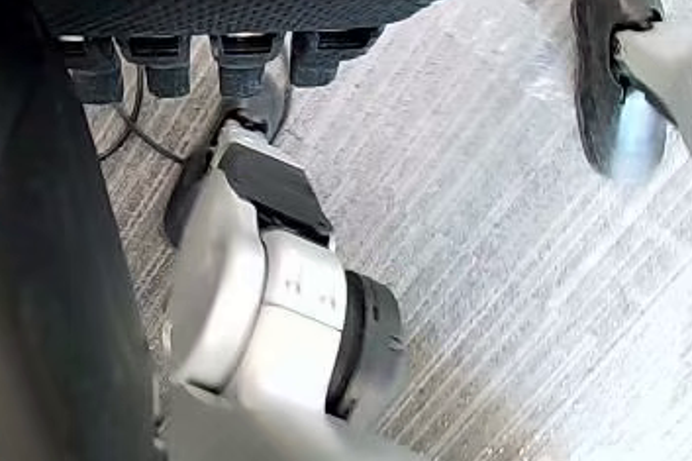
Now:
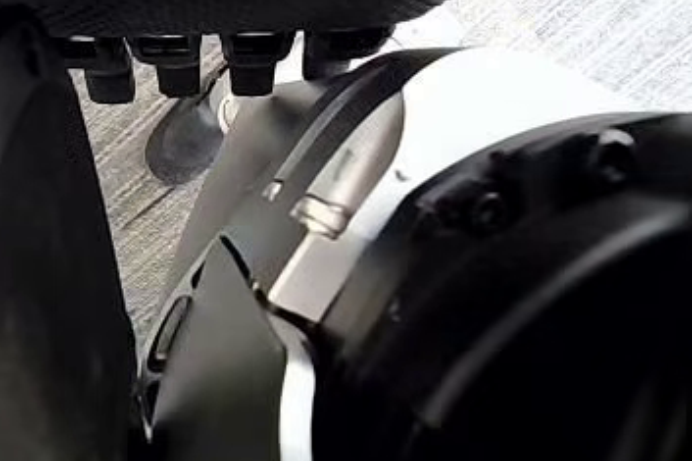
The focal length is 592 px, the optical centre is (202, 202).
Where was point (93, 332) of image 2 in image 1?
on the gripper
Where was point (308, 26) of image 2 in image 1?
on the gripper
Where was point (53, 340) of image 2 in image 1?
on the gripper
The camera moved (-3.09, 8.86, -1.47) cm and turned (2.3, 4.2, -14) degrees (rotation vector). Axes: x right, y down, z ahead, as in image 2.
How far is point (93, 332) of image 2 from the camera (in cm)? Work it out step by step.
Same point in image 1: it moves with the camera, so can't triangulate
Depth by eye ~ 7.0 cm
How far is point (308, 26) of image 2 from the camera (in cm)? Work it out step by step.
Same point in image 1: it moves with the camera, so can't triangulate
Depth by eye ~ 8.8 cm
